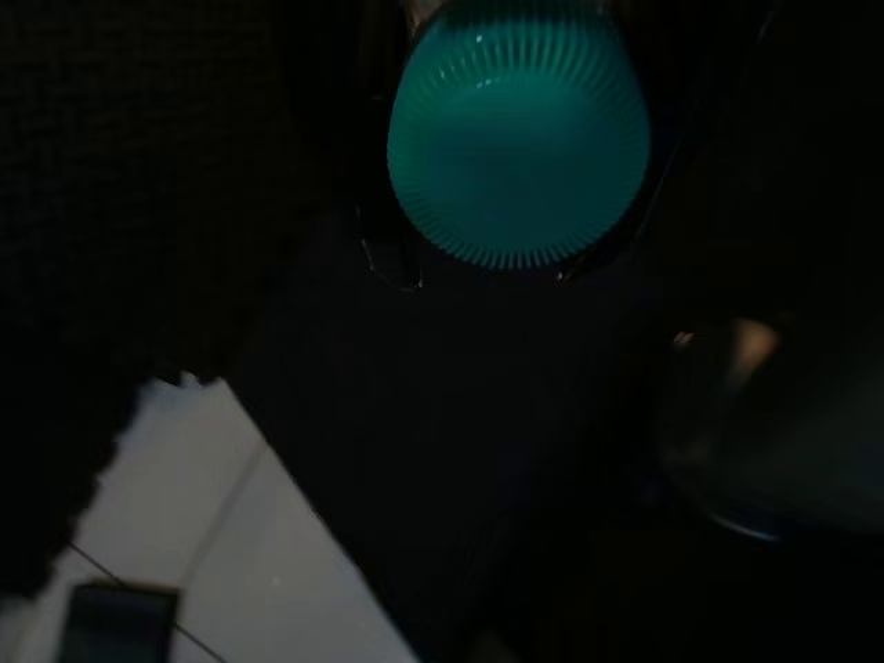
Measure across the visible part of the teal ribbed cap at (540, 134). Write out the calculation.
Real size ~ 3.2 cm
Endpoints: (388, 134), (649, 134)
Size in pixels = 649 - 388 = 261 px
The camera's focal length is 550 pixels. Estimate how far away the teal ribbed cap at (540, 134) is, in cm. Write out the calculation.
Depth = focal length * real size / size in pixels = 550 * 3.2 / 261 = 6.7 cm
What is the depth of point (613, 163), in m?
0.066
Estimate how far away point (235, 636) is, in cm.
61.2
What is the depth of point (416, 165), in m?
0.066
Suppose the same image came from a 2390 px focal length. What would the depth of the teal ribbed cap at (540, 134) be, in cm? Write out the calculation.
Depth = focal length * real size / size in pixels = 2390 * 3.2 / 261 = 29.3 cm
